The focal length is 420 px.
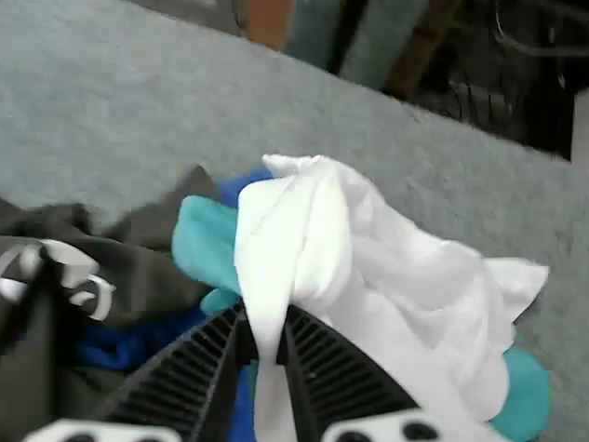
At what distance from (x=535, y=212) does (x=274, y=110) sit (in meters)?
0.224

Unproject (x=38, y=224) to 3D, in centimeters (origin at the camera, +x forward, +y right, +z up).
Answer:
(27.8, -17.0, -0.2)

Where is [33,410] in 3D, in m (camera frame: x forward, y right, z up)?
(0.212, -0.132, -0.096)

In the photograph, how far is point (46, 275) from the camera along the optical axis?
231mm

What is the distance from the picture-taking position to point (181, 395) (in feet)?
0.279

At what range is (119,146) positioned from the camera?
0.326 metres

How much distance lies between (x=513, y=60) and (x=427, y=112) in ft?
3.838

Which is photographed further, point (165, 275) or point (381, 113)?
point (381, 113)

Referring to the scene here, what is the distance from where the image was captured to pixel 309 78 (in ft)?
1.175

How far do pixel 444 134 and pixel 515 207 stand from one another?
0.080 meters

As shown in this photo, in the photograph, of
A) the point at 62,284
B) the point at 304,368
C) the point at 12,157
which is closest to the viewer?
the point at 304,368

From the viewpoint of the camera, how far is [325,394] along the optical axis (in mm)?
90

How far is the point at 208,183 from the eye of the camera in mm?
313

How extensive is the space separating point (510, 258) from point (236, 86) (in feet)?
0.840

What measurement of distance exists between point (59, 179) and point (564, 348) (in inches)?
15.51

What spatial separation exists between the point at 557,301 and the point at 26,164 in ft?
1.356

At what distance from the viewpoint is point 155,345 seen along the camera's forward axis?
25.3 centimetres

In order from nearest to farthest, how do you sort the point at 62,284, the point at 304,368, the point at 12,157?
the point at 304,368 → the point at 62,284 → the point at 12,157

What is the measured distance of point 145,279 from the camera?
23.7 centimetres

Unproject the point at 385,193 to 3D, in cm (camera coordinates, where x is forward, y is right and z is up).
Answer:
(33.6, 7.2, 2.2)

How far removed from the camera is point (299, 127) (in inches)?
13.57

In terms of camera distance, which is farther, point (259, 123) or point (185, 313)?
point (259, 123)

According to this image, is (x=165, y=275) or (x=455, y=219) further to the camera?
(x=455, y=219)
